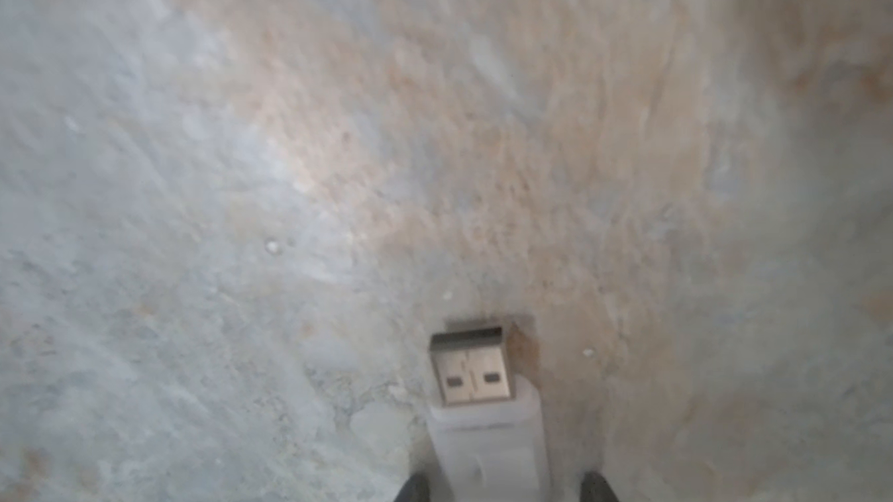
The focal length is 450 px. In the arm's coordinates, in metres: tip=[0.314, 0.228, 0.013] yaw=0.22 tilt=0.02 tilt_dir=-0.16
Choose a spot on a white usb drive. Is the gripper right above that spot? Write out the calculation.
White usb drive: at (491, 461)
Where the gripper would land: (505, 494)
Error right in the image ≈ -0.002 m
Error up in the image ≈ 0.013 m
Image right, in the arm's axes = (cos(yaw), sin(yaw)) = (cos(0.22), sin(0.22)) = (0.976, 0.218)
Image up, in the arm's axes = (-sin(yaw), cos(yaw)) = (-0.218, 0.976)
Move = error right × image right + error up × image up = -0.002 × (0.976, 0.218) + 0.013 × (-0.218, 0.976) = (-0.005, 0.012) m
Target = tip + move = (0.314, 0.228) + (-0.005, 0.012) = (0.309, 0.240) m
Distance to move = √((-0.005)² + 0.012²) = 0.013 m
Lined up (within 0.02 m)? 0.013 < 0.02, so yes
